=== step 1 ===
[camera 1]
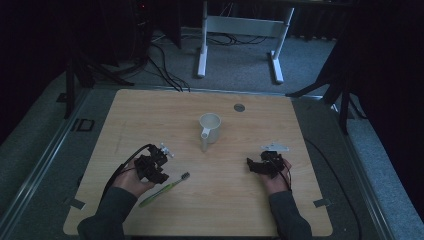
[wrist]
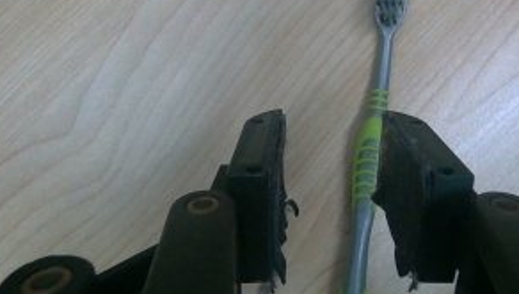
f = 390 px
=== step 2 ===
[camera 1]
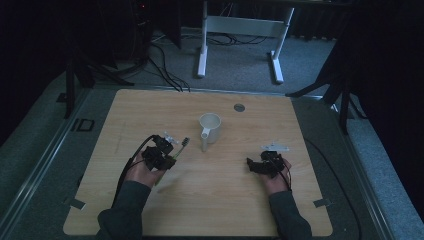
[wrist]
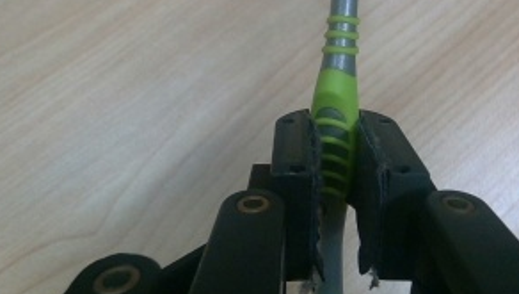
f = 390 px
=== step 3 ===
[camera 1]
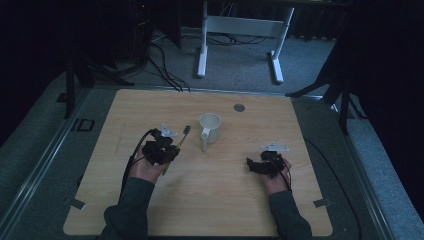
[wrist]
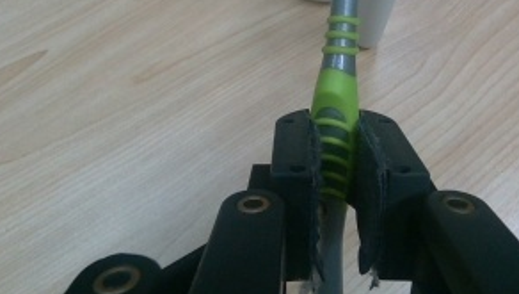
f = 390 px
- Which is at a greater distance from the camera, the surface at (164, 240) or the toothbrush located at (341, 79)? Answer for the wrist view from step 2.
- The surface at (164, 240).
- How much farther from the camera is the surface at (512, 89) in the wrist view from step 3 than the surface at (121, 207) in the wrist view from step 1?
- 3.6 cm.
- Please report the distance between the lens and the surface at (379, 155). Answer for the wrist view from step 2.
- 8.1 cm.
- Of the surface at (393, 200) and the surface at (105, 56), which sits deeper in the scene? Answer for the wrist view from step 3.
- The surface at (105, 56).
